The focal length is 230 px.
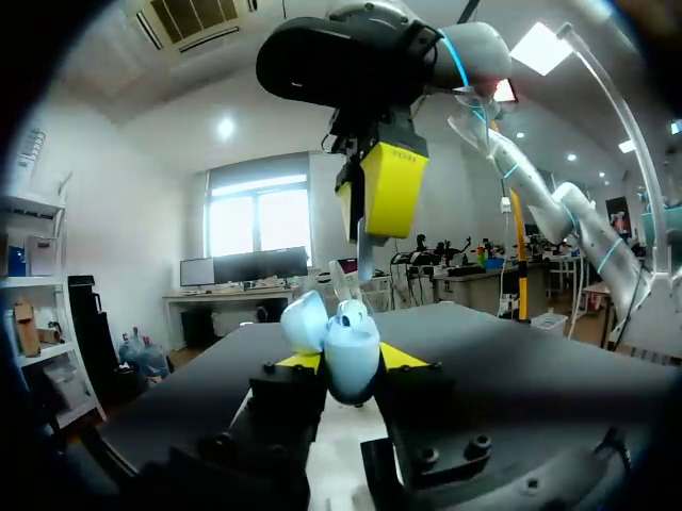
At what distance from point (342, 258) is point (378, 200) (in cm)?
272.1

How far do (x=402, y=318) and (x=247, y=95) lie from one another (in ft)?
7.457

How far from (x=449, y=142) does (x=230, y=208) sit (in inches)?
133.54

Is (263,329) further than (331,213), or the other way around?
(331,213)

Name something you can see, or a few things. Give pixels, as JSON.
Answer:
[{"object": "light-blue earbud case", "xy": [350, 350]}]

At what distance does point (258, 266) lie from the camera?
7.868ft

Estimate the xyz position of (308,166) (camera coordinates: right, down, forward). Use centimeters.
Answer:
(-57.8, -127.5, 283.1)

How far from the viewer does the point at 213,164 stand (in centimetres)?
253.5

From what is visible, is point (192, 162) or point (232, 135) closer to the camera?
point (232, 135)

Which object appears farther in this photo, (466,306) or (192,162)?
(192,162)

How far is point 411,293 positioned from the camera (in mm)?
2261

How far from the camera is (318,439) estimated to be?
15.2 cm

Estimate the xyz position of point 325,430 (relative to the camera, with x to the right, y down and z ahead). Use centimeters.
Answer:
(-2.4, 16.1, 16.5)

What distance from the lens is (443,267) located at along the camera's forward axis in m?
1.781

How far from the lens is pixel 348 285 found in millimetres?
1435

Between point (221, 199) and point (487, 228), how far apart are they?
393.3 cm

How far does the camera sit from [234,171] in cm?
275.2

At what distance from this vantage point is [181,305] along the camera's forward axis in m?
2.264
